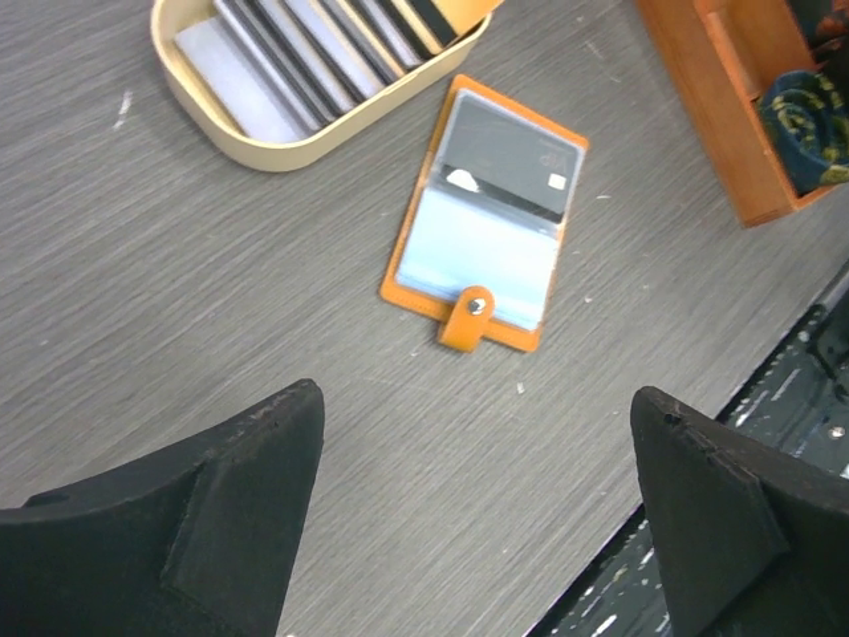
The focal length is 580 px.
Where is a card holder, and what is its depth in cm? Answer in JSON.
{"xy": [454, 305], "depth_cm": 34.8}
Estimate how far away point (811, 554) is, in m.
0.07
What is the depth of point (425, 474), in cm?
33.4
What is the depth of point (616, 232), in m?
0.41
